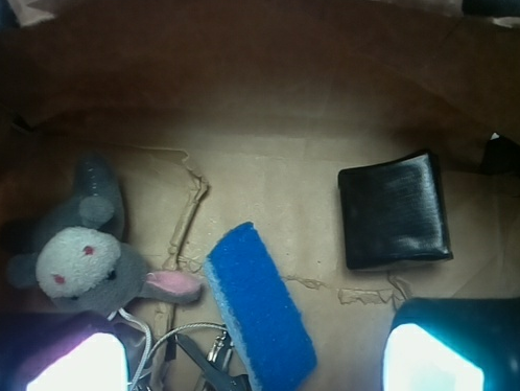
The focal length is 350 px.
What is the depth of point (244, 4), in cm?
11.5
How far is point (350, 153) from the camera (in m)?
0.17
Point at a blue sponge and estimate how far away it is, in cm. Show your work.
Location: (260, 313)
Endpoints: (230, 331), (294, 304)
Apparent size = √((294 − 230)² + (331 − 304)²) = 69 px
Physical size ≈ 2.9 cm
Depth = focal length × physical size / apparent size = 350 × 2.9 / 69 = 14.7 cm
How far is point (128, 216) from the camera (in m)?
0.17
